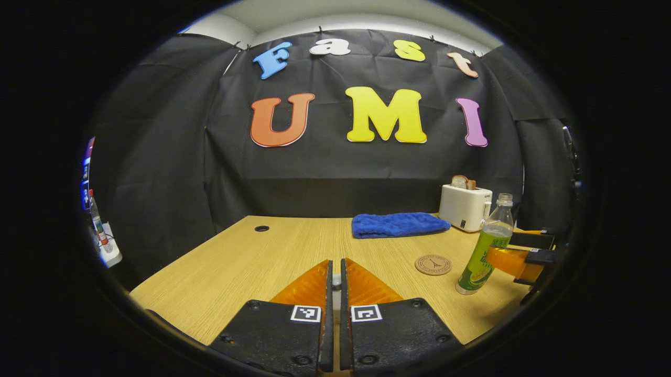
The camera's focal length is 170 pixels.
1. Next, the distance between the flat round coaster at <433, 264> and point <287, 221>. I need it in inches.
Approximately 21.1 in.
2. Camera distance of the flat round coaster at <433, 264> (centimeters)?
Roughly 28.8 cm from the viewpoint.
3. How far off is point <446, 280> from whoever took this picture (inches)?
9.0 in or so.
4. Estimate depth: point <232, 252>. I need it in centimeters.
Depth: 35.5 cm.
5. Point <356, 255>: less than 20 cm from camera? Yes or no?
no
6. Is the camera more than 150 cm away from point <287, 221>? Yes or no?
no
